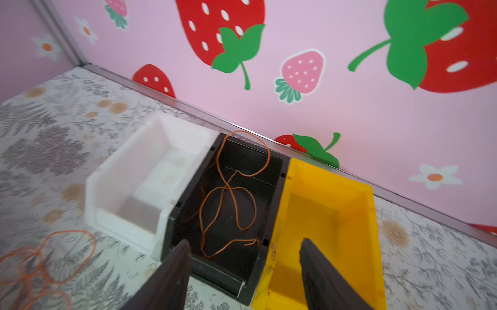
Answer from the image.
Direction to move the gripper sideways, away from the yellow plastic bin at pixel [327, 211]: left.
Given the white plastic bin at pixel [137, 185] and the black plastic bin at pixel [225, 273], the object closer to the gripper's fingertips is the black plastic bin.
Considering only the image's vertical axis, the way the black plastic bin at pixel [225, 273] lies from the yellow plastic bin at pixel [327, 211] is down.
